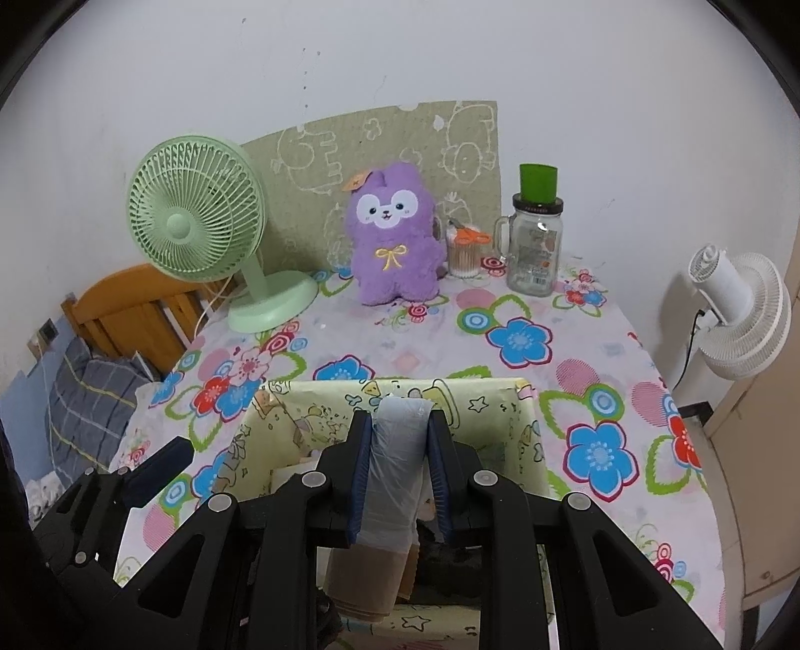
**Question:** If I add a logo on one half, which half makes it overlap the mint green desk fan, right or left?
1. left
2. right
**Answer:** 1

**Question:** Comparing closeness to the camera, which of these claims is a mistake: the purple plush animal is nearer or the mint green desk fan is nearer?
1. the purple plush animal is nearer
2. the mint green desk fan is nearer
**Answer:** 1

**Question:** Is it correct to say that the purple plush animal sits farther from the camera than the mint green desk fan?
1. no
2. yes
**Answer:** 2

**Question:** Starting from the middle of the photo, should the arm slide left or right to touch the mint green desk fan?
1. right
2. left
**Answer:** 2

